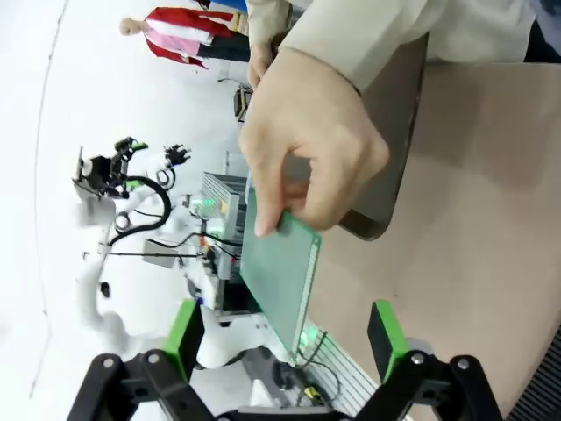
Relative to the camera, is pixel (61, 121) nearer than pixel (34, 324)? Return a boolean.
True
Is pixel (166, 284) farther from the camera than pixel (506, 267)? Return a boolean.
True
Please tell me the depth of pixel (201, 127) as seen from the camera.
2.89 m.
